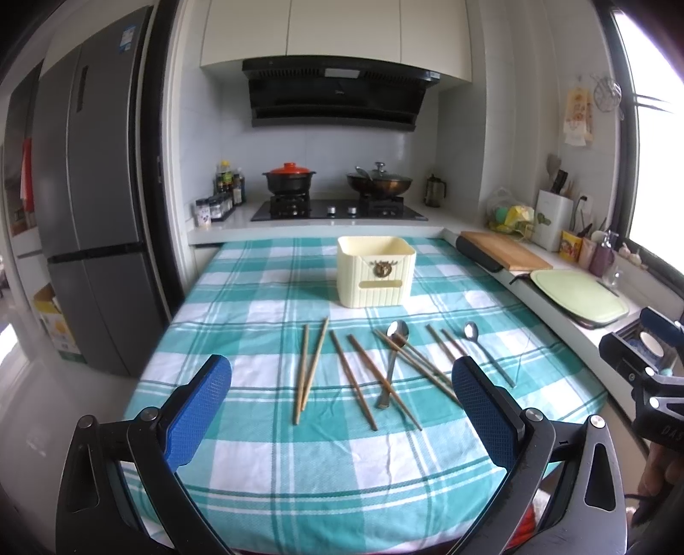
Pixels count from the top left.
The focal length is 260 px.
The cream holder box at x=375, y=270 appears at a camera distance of 544 millimetres.
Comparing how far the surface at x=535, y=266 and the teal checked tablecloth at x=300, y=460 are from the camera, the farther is the surface at x=535, y=266.
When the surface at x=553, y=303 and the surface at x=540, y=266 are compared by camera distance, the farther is the surface at x=540, y=266.
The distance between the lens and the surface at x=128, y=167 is 669 millimetres.
